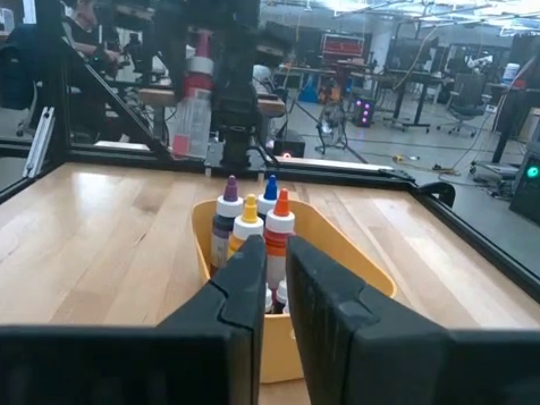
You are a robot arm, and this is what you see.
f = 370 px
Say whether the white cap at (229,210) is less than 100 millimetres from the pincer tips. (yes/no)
no

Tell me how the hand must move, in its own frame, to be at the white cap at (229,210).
19 millimetres to the left, then 81 millimetres down, then 240 millimetres forward

